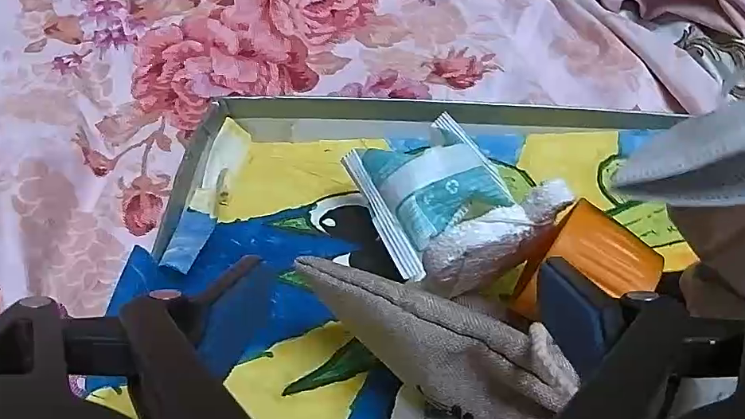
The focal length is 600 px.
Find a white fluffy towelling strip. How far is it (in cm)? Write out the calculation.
Pixel: (493, 234)
Endpoints: (482, 214), (507, 269)
Size in the image = sqrt((507 - 482)**2 + (269 - 214)**2) = 60 px
True size ~ 2.3 cm
Distance from the camera = focal length * true size / size in the image = 600 * 2.3 / 60 = 23.0 cm
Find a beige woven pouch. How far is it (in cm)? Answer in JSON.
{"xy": [454, 342], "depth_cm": 19.3}
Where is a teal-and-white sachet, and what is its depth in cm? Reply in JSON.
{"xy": [438, 190], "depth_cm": 29.2}
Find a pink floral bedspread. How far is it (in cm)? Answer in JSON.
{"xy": [79, 23], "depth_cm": 43.5}
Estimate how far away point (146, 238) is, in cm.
31.1
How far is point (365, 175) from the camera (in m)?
0.310
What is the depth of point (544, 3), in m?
0.537
